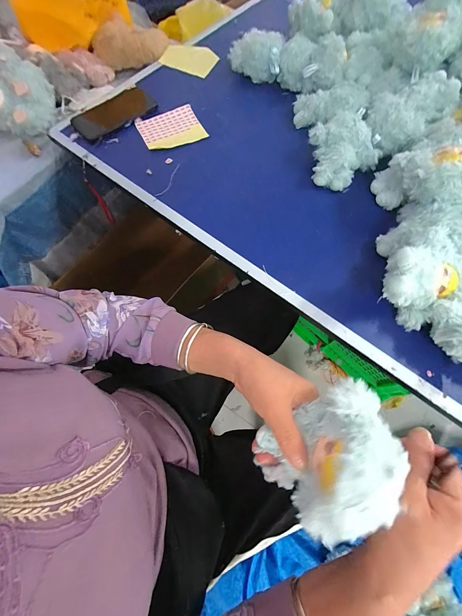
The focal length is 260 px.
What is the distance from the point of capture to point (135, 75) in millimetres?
578

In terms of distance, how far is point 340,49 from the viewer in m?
0.484

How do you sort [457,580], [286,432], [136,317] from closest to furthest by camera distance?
[286,432]
[136,317]
[457,580]

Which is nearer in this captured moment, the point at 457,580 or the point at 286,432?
the point at 286,432

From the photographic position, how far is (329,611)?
8.59 inches

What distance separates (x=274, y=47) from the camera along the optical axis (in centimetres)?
51.8

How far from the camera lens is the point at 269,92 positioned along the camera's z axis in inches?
22.52

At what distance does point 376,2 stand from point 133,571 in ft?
3.041

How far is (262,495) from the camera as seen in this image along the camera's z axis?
1.211ft

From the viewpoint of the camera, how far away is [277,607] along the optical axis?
0.819 feet

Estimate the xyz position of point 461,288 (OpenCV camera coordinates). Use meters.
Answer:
(0.310, -0.026, 0.346)

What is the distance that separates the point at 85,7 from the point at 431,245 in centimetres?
76.8

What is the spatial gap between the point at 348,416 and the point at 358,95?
0.564 meters

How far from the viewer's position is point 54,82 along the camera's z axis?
0.520m

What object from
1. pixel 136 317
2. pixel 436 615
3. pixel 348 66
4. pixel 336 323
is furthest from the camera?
pixel 436 615

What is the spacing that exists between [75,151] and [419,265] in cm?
60.7

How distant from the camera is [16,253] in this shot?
0.559 metres

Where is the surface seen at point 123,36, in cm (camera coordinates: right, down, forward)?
(-23.2, -58.7, 55.5)

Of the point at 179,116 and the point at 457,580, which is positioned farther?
the point at 457,580

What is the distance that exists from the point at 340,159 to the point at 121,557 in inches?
22.98

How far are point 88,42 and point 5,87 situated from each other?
23.8cm

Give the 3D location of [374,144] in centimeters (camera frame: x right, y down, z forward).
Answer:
(24.9, -28.3, 44.7)

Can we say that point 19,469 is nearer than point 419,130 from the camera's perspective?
Yes
